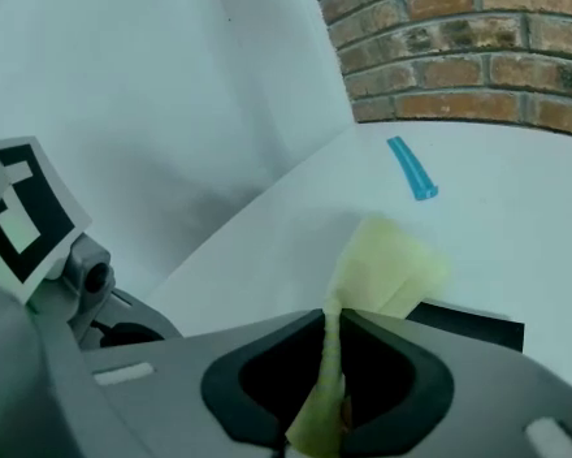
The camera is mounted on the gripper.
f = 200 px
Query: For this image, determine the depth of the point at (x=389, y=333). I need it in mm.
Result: approx. 70 mm
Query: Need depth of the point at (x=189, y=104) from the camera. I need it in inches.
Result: approx. 10.8 in
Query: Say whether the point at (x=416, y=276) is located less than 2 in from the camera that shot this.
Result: no
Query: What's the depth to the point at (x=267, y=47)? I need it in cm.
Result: approx. 27.5 cm
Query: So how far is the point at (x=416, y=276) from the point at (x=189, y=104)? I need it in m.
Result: approx. 0.375 m
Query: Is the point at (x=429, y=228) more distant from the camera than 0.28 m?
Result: no
